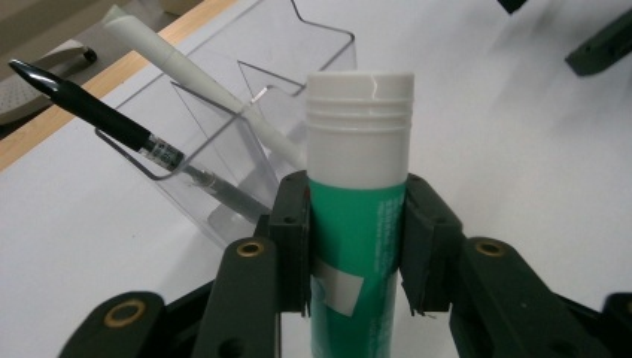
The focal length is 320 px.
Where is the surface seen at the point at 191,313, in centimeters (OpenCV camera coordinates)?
(-2.6, 2.8, 6.7)

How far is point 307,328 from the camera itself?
179 mm

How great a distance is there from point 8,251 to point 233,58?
235mm

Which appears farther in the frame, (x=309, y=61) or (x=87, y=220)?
(x=87, y=220)

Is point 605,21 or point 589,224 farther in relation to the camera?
point 605,21

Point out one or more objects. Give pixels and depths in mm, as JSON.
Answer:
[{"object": "glue stick", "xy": [358, 217], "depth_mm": 81}, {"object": "black pen", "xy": [96, 115], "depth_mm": 140}]

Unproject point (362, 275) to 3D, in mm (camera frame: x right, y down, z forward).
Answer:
(12, 25, 84)

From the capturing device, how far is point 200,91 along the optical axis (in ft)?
0.53

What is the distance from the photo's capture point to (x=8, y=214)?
273mm

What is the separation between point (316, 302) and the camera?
0.303ft

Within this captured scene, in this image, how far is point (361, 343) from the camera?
0.294 ft

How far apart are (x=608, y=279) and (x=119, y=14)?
267 millimetres

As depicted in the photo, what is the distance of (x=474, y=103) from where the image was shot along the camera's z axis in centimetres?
24.9

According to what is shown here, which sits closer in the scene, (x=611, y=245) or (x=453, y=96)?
(x=611, y=245)

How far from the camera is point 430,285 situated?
0.250ft

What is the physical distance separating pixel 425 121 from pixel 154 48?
0.19 meters

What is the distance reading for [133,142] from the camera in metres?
0.15

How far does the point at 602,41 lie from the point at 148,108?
0.826ft
